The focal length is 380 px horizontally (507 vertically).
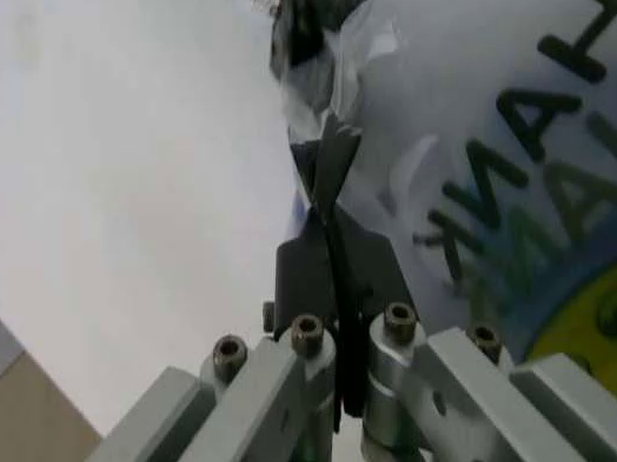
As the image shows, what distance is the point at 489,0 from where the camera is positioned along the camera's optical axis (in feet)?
0.63

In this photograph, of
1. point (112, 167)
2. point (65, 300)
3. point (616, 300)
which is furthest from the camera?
point (65, 300)

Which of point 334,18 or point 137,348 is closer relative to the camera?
point 334,18

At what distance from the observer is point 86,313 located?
1.792 ft

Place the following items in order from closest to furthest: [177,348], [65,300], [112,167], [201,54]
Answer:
[201,54] < [112,167] < [177,348] < [65,300]

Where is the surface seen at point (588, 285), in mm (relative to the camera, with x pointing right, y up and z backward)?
(129, -19, -183)

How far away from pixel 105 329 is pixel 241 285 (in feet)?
0.96

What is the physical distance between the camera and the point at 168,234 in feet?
1.29

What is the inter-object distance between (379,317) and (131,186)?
359 mm

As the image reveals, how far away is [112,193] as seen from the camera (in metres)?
0.41

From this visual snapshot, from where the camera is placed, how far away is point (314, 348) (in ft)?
0.29

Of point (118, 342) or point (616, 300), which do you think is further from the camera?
point (118, 342)

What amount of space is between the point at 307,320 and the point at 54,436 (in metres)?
2.16

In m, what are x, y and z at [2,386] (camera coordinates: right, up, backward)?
(-1.437, -0.549, -1.696)

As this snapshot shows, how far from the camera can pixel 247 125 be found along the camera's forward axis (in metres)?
0.30

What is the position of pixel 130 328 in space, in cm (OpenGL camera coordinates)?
(-24.4, -10.0, -50.8)

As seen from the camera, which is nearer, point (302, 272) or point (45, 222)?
point (302, 272)

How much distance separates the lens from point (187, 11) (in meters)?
0.28

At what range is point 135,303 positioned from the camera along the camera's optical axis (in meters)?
0.48

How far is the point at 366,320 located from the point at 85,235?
472 mm

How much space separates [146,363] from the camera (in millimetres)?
526

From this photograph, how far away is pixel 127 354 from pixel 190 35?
39.4 centimetres

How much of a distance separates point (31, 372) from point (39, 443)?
27.4 centimetres
